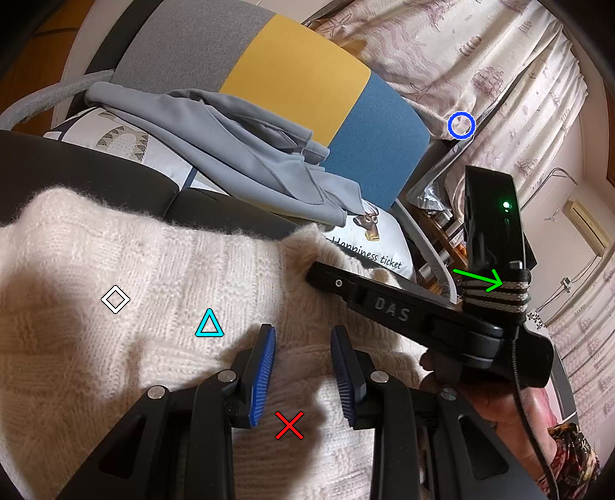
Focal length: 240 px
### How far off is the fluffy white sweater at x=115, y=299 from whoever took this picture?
approx. 3.3 inches

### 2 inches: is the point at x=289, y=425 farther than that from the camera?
yes

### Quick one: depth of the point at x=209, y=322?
approx. 4.2 inches

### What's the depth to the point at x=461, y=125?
approx. 30.6 inches

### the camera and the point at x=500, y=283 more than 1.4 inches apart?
yes

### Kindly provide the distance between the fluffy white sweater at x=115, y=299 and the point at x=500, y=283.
approx. 7.0 inches

